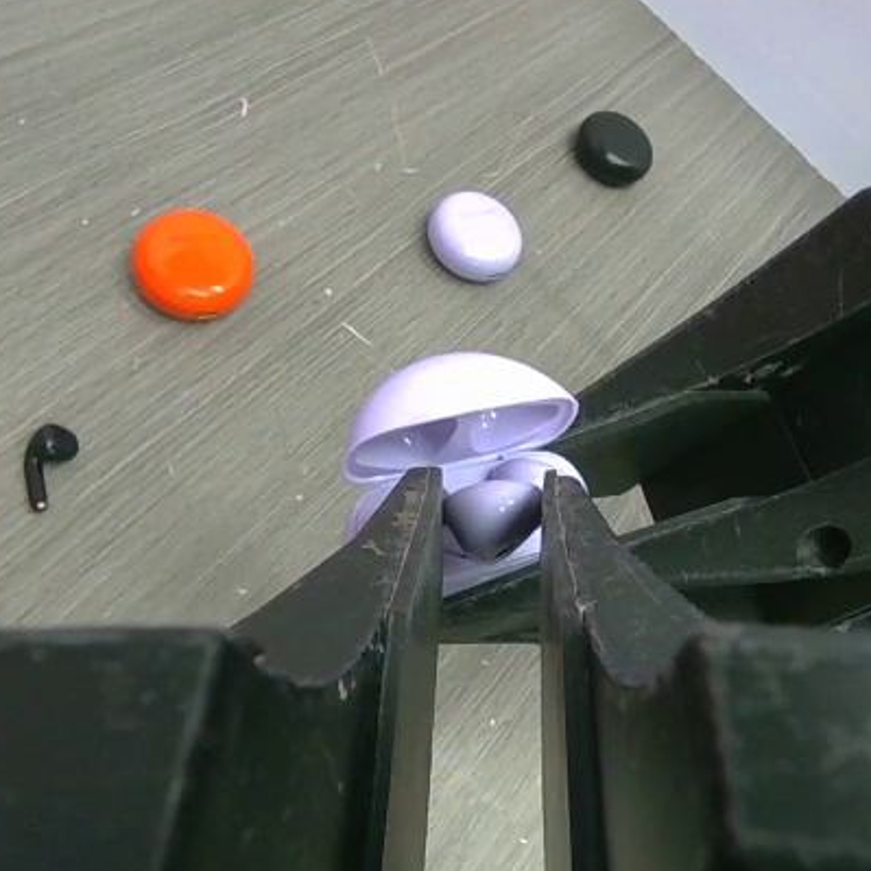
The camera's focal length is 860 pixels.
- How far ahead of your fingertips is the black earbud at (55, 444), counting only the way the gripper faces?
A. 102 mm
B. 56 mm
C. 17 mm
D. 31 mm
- A
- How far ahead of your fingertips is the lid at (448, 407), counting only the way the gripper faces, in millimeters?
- 12 mm
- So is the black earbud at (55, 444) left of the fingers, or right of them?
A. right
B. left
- B
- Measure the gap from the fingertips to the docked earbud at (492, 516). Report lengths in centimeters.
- 0.5 cm
